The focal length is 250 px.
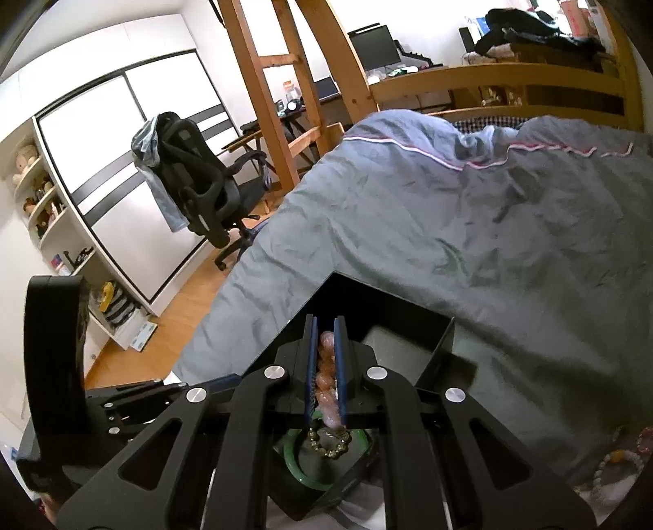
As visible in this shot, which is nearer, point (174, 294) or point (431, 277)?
point (431, 277)

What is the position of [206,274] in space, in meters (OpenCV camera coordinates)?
(-0.908, 0.079, 1.763)

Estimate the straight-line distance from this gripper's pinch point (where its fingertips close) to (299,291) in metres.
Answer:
0.17

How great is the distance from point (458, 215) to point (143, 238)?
6.600 feet

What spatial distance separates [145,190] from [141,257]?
1.713 feet

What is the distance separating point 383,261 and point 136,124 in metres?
2.25

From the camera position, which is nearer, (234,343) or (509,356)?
(509,356)

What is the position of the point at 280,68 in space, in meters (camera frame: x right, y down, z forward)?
(-0.398, -1.703, 1.688)

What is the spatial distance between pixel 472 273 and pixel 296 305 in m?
0.20

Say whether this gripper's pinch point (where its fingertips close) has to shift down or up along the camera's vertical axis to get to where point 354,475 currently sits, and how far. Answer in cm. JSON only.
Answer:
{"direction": "down", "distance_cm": 10.2}

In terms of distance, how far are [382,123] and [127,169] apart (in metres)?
1.91

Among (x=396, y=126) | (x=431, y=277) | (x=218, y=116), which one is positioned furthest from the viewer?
(x=218, y=116)

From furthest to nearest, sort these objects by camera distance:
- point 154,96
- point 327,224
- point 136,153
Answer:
point 154,96
point 136,153
point 327,224

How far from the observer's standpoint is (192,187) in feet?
3.98

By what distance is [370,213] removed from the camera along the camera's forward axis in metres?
0.33

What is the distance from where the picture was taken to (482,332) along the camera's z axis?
0.18 m

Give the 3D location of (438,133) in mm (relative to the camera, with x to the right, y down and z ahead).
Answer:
(233, -271, 438)

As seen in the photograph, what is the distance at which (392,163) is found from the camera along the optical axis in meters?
0.39

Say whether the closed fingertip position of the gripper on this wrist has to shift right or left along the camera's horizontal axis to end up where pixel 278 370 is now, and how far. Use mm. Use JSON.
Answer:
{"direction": "left", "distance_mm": 17}

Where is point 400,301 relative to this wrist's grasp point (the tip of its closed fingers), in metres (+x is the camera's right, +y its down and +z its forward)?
(0.055, -0.008, 0.055)

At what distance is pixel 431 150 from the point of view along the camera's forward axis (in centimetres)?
42.0

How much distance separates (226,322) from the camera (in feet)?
0.92

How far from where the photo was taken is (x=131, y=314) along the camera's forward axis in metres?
1.56

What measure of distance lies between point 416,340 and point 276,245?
220mm

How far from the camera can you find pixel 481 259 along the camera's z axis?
0.767ft

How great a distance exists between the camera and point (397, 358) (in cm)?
21.4

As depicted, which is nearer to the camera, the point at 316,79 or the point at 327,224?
the point at 327,224
